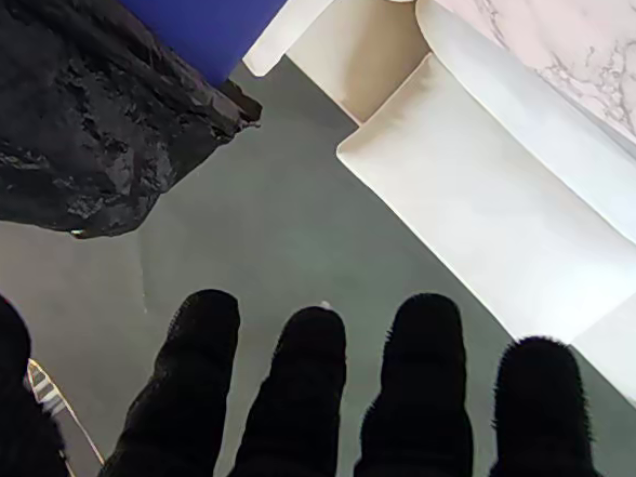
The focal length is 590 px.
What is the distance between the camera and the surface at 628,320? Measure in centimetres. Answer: ~59.8 centimetres
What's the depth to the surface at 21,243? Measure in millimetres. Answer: ~719 millimetres
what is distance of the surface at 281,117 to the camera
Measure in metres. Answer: ~0.671 metres
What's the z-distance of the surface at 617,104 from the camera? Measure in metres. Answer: ~0.402 metres
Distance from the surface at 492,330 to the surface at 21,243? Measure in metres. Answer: ~0.569 metres
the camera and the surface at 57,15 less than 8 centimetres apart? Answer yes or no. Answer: no
